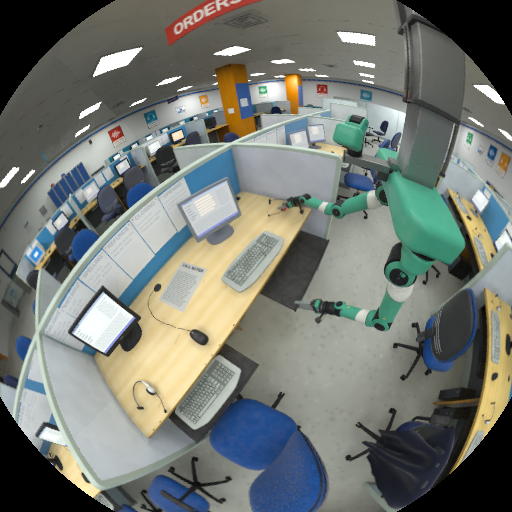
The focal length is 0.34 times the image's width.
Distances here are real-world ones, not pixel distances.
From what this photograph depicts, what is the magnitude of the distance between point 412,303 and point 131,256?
8.236 feet

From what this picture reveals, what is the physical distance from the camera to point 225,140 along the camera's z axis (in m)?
2.480

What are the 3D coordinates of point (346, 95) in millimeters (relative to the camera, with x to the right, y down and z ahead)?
(4920, -8726, 5787)

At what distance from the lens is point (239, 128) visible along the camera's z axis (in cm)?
453.5

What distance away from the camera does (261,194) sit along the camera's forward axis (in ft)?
4.682

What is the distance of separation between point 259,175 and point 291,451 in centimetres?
170.7

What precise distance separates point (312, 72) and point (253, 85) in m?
5.127

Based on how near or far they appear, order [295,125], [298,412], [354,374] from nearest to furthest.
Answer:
[298,412], [354,374], [295,125]

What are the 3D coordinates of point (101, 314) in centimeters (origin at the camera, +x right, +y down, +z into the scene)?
(-73.7, 27.9, 57.7)

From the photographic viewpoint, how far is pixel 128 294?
2.908 feet

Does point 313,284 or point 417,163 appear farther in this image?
point 313,284

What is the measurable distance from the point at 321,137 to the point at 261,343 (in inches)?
106.28

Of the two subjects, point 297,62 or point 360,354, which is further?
point 297,62

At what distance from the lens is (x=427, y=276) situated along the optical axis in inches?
53.36

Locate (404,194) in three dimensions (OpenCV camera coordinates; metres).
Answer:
(0.330, -0.137, 0.276)

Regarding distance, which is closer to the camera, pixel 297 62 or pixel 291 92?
pixel 297 62

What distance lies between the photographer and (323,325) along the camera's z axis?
55.56 inches

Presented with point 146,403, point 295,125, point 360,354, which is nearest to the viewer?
point 146,403

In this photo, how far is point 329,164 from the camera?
91.0 cm

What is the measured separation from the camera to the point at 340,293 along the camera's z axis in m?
1.572

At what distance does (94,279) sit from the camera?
0.655 m

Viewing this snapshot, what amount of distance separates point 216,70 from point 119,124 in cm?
485.2

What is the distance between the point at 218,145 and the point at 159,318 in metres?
1.349
